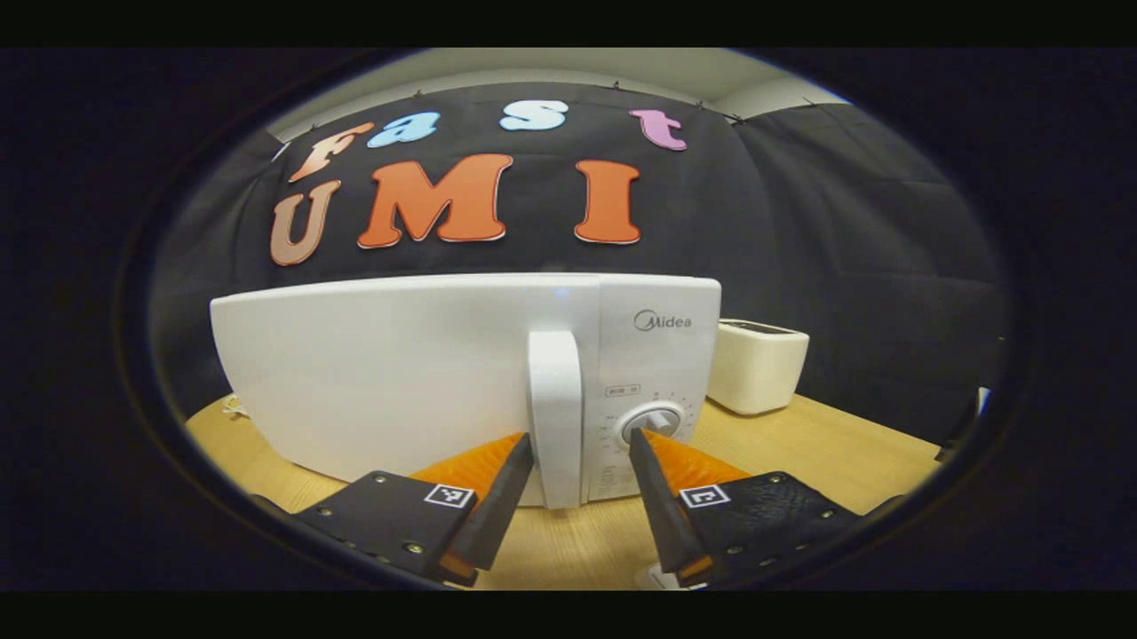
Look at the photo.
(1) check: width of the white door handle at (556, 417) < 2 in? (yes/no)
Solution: yes
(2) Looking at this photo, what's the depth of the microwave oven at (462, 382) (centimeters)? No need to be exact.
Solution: I'd estimate 13 cm.
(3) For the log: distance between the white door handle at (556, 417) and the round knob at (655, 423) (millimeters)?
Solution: Close to 62 mm.
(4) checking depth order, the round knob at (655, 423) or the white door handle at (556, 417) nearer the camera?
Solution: The white door handle is nearer the lens.
